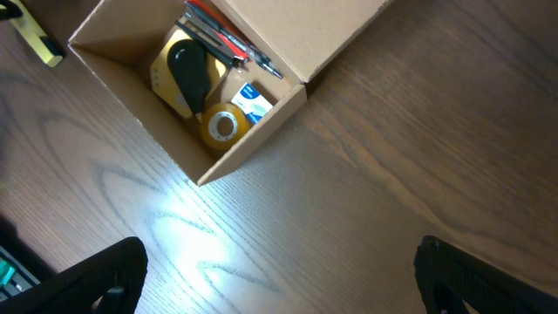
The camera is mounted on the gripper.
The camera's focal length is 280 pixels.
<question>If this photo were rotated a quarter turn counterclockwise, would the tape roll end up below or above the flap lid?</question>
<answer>below</answer>
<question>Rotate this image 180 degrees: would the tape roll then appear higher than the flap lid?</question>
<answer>yes</answer>
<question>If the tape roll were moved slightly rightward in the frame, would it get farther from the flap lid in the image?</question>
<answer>no</answer>
